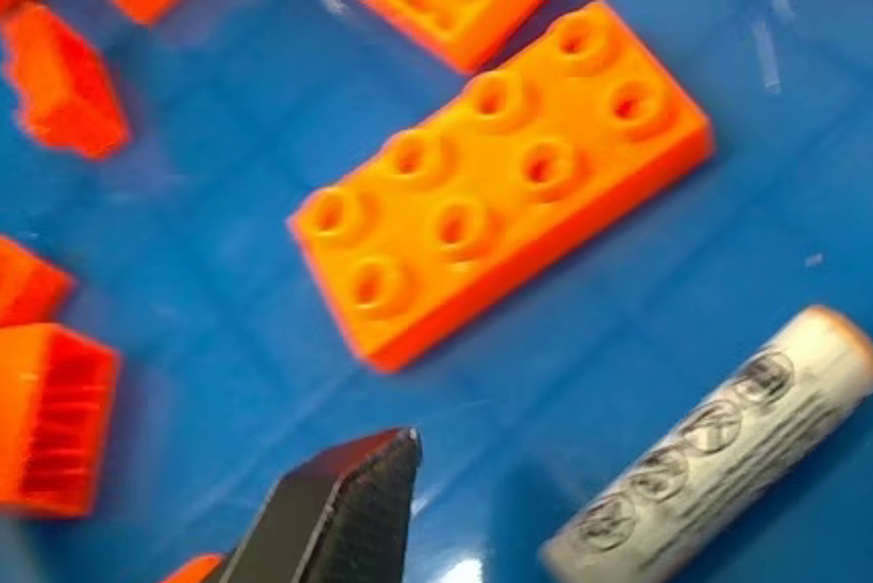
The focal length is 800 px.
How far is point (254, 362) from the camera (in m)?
0.14
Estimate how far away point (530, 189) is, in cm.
12.2
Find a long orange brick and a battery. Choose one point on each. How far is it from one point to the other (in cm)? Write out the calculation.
Long orange brick: pixel (500, 177), depth ≈ 12.8 cm
Battery: pixel (715, 460), depth ≈ 10.4 cm
Gap in the image plane ≈ 5.2 cm
Depth gap = 12.8 - 10.4 = 2.4 cm
Total distance = √(gap in the image plane² + depth gap²) = √(5.2² + 2.4²) = 5.7 cm
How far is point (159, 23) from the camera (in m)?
0.19
